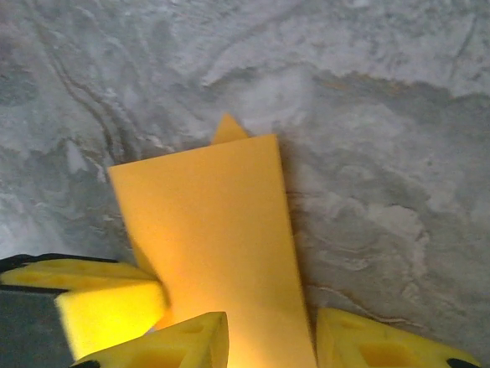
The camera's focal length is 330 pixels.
Compute the displacement from the fingertips to the orange-yellow paper seen at column 205, row 211 in the end-effector frame. Say it as you would aloud.
Two centimetres left, two centimetres up, three centimetres forward.

